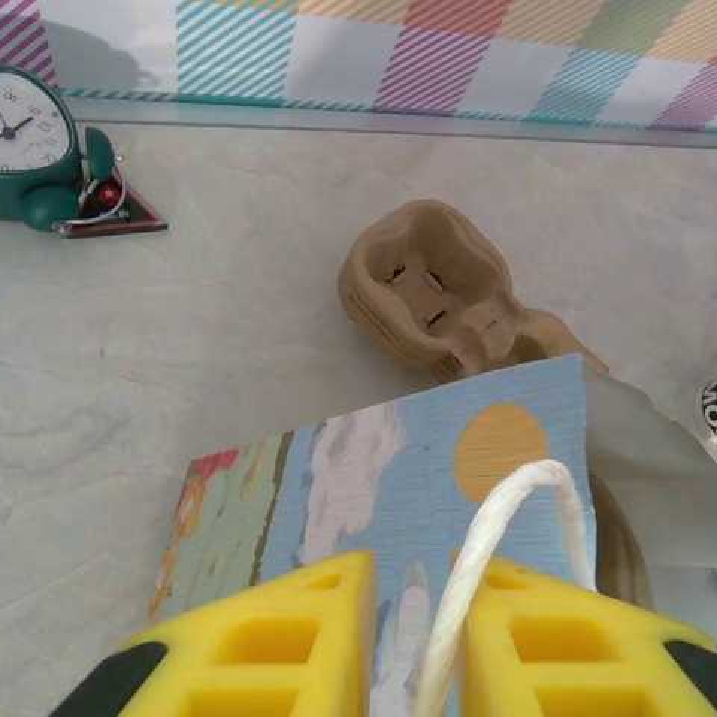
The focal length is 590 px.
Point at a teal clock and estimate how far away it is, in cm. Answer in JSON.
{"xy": [15, 165], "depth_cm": 36.3}
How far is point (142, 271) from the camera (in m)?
0.418
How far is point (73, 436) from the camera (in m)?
0.367
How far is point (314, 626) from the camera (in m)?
0.069
